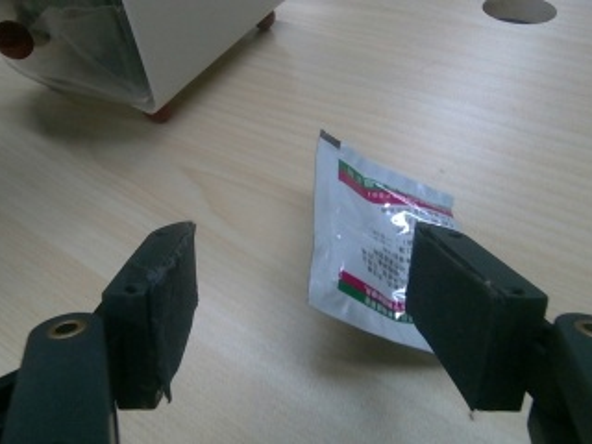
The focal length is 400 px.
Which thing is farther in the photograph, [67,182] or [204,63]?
[204,63]

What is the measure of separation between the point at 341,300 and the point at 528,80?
0.678ft

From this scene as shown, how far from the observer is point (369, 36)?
11.32 inches

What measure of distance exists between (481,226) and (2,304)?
0.206 m

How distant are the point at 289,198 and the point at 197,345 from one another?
0.261ft

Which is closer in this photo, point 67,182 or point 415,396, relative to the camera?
point 415,396

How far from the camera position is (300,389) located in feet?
0.451

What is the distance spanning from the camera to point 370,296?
5.27 inches

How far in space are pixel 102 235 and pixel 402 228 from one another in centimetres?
13.2

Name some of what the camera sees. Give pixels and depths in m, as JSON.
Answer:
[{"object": "white sachet", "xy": [374, 245], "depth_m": 0.148}]

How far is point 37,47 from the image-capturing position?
7.59 inches

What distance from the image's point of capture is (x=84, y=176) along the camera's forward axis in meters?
0.204

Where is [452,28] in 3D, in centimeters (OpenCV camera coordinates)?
(11.0, -13.7, 29.1)

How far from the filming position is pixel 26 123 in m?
0.235

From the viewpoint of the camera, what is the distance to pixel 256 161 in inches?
8.19

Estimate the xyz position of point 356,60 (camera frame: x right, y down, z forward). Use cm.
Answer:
(3.9, -10.7, 26.8)

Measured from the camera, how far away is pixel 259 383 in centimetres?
13.8

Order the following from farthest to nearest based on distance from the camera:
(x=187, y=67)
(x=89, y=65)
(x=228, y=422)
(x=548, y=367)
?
(x=187, y=67)
(x=89, y=65)
(x=228, y=422)
(x=548, y=367)
